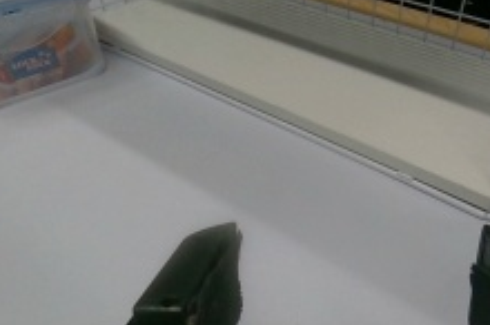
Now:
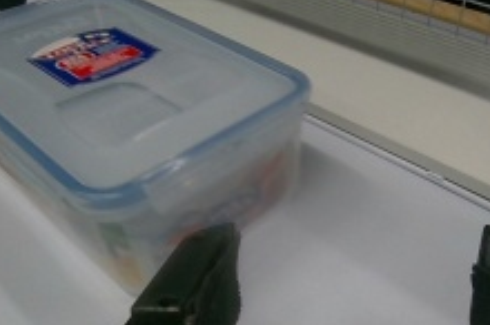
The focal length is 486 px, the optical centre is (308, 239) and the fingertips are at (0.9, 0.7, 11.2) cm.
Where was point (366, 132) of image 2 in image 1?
[336, 135]
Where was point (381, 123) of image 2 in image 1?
[352, 127]
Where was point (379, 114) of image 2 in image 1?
[350, 118]
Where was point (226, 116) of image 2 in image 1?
[205, 121]
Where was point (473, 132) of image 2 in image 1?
[439, 133]
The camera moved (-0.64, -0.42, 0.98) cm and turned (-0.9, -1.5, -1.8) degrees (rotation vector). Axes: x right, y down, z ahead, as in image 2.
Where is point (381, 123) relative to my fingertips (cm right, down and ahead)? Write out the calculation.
Match in image 1: (352, 127)
Lens distortion: small, but there's too little parallax to triangulate reliably
Depth ≈ 30.7 cm
Right of the camera = (x - centre x) × depth / focal length = (381 - 308) × 30.7 / 486 = 4.6 cm
Down from the camera = (y - centre y) × depth / focal length = (123 - 239) × 30.7 / 486 = -7.3 cm
From the fingertips = (right, down, depth) - fingertips = (4.6, -7.3, 30.7) - (0.9, 0.7, 11.2) = (3.7, -8.0, 19.5) cm
Would the fingertips close on that exact spot? no
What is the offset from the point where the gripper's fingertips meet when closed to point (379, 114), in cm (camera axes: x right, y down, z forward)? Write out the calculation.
Match in image 1: (350, 118)
Lens distortion: small
Corrected for the turn = (350, 118) rotated by (0.9, 1.5, 1.8) degrees = (367, 111)
Shift in x = 367 - 379 = -12 px
Pixels from centre = 367 - 308 = 59 px
Depth = (focal length × move right - pixels from centre × move ahead) / shift = (486 × (-0.64) - 59 × 0.98) / (-12) = (-311.04 - 57.82) / (-12) = -368.86 / (-12) = 30.7 cm
Right of the camera = (x - centre x) × depth / focal length = (379 - 308) × 30.7 / 486 = 4.5 cm
Down from the camera = (y - centre y) × depth / focal length = (114 - 239) × 30.7 / 486 = -7.9 cm
From the fingertips = (right, down, depth) - fingertips = (4.5, -7.9, 30.7) - (0.9, 0.7, 11.2) = (3.6, -8.6, 19.5) cm
Would the fingertips close on that exact spot? no
